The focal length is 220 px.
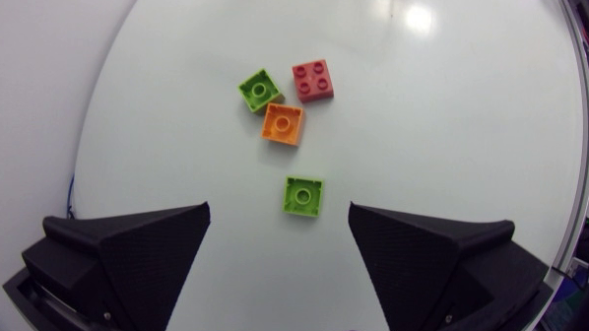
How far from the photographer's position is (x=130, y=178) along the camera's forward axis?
0.259 meters

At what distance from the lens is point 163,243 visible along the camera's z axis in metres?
0.063

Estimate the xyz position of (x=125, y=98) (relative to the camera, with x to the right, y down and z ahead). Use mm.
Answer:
(-262, -102, 264)

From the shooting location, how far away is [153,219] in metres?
0.062

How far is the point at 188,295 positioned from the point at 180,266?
0.776 feet

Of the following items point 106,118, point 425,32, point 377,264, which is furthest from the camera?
point 106,118

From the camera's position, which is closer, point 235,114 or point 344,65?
point 344,65

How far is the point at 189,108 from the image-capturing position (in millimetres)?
235

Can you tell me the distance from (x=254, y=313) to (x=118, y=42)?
0.501 m

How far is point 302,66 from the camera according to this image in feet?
0.603

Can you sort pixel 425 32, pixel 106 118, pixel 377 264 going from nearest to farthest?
pixel 377 264
pixel 425 32
pixel 106 118

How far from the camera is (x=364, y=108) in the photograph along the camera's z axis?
0.196 metres

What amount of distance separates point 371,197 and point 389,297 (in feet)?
0.442

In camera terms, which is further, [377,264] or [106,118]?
[106,118]

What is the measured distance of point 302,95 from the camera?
0.188m

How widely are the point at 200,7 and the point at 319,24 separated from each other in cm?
17.6

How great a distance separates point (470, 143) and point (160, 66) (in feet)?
1.277

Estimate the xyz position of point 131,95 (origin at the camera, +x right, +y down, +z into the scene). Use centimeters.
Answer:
(-24.6, -10.4, 26.0)

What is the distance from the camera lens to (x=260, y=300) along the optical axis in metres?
0.219

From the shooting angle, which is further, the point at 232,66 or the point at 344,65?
the point at 232,66

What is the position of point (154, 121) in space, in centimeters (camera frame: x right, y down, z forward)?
(-18.4, -5.6, 24.7)

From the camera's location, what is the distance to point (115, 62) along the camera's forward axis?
0.275 meters

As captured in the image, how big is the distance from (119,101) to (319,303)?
40.0 centimetres
